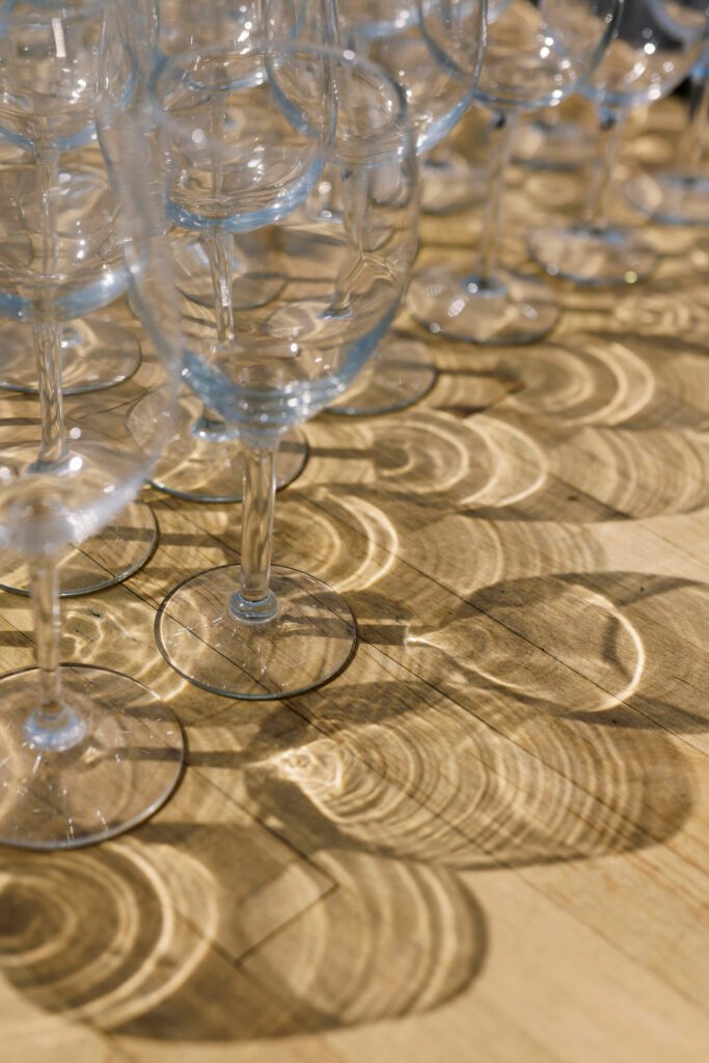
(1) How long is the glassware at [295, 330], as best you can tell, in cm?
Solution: I make the glassware at [295, 330] about 20.2 centimeters.
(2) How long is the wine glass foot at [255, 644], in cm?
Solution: My estimate is 6.5 centimeters.
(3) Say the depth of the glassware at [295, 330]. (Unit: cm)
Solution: 67.7 centimeters from the camera.
